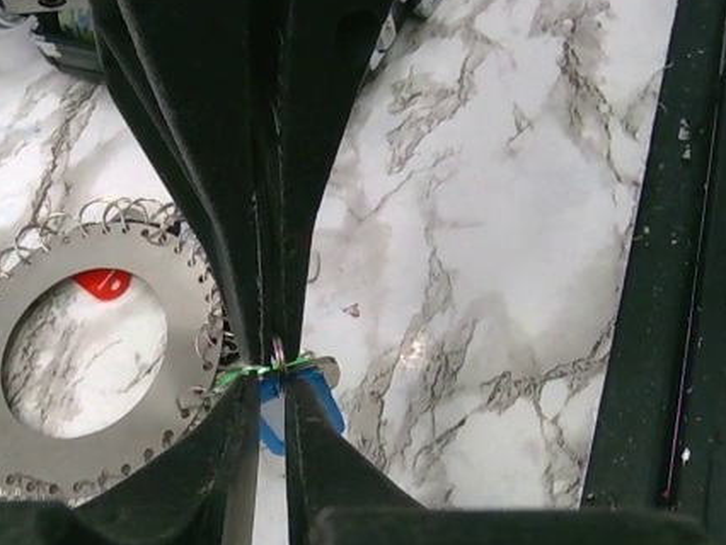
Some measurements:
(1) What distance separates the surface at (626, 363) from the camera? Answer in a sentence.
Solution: The surface at (626, 363) lies at roughly 27.7 cm from the camera.
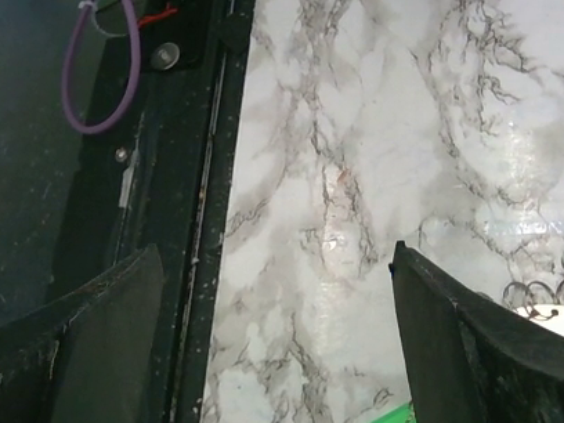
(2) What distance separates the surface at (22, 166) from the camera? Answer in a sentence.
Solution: The surface at (22, 166) lies at roughly 51.4 cm from the camera.
